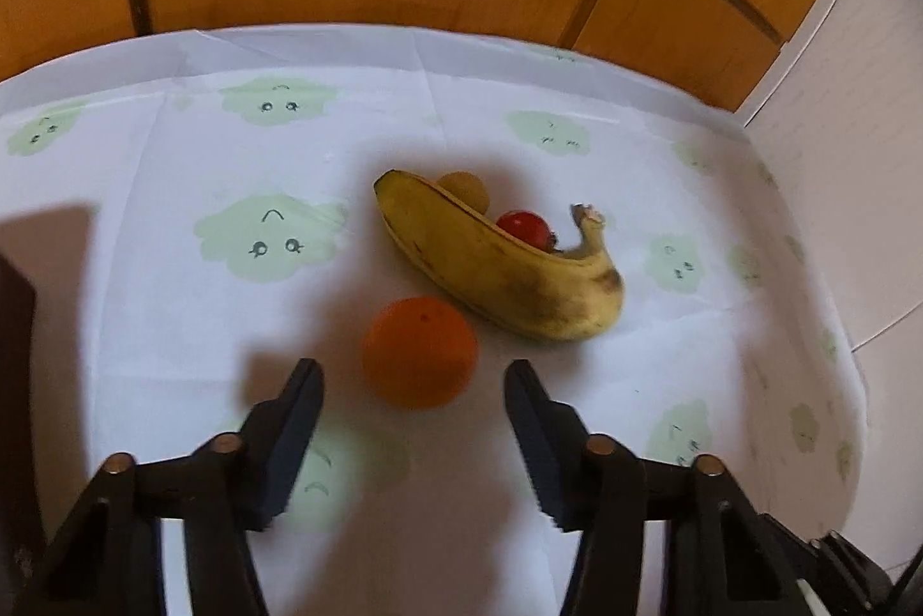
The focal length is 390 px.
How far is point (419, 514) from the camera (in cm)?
12.1
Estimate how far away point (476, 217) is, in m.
0.156
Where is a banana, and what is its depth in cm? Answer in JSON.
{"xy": [539, 294], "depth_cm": 14.8}
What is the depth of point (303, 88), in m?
0.214
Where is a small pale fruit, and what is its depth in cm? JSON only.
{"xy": [468, 188], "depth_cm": 17.6}
